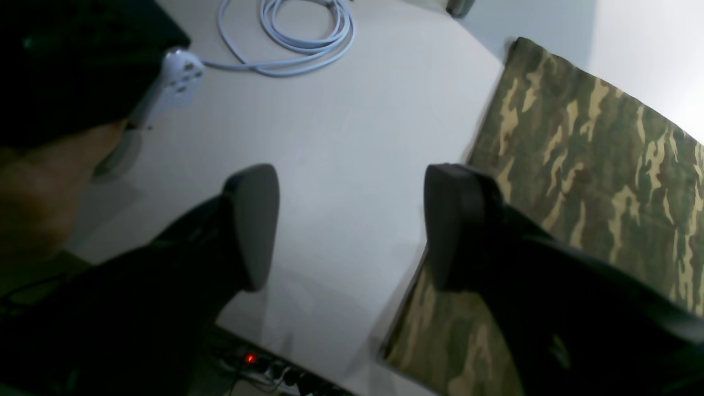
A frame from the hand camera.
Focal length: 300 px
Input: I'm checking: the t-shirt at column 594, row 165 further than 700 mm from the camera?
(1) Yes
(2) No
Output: 2
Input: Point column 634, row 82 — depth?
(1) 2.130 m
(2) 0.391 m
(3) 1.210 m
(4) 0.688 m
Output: 2
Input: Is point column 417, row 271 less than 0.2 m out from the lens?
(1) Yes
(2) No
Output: 2
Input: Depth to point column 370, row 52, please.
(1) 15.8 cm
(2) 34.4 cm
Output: 2
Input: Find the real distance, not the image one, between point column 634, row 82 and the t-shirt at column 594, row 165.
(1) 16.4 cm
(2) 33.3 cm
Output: 1
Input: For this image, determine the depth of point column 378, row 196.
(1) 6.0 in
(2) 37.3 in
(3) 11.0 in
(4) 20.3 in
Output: 3
